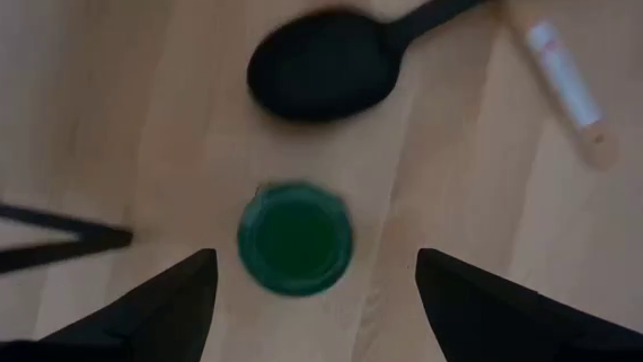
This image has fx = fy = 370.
Input: Tearing strips off a print of this image starting at its top, which of the green lid at (296, 229) or the black spoon at (323, 70) is torn away first?
Output: The black spoon
Input: A gripper starting at the camera moves straight at a fixed speed. Which of the green lid at (296, 229) or the black spoon at (323, 70) takes less time to reach?
Output: The green lid
